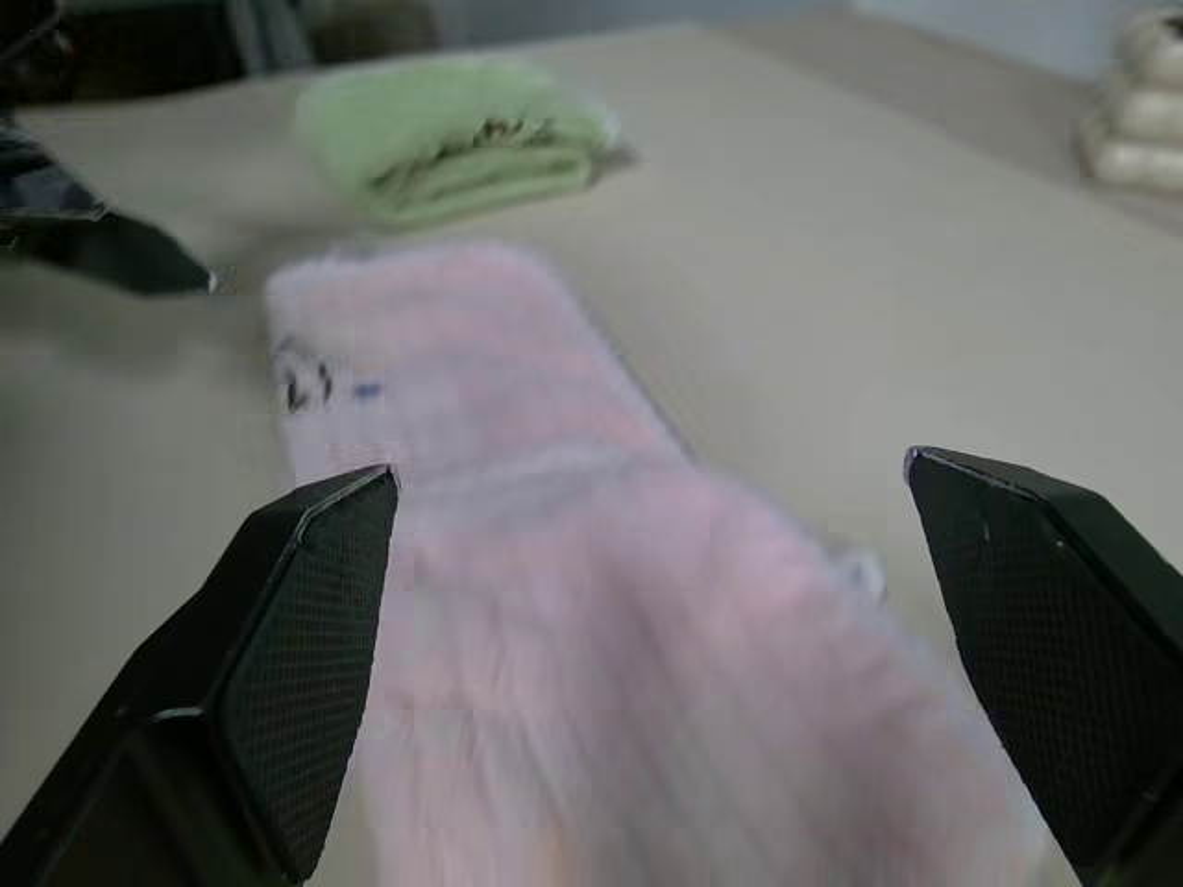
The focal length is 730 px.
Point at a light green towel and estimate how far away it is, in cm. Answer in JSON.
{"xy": [433, 139], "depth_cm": 36.6}
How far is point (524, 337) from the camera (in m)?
0.307
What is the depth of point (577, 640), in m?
0.202
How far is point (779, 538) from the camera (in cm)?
21.4
